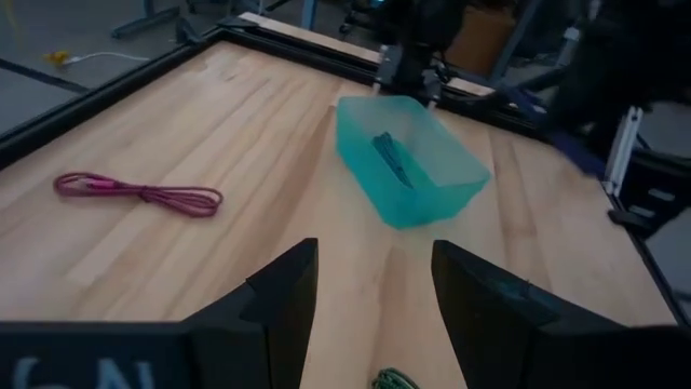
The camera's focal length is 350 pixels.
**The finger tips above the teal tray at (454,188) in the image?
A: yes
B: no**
B

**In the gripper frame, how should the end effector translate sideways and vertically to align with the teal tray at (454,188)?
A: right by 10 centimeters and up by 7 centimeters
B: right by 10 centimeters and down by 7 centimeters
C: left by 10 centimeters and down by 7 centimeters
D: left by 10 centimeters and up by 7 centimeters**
B

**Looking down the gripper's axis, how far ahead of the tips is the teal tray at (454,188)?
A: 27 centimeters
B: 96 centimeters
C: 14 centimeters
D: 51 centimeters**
A

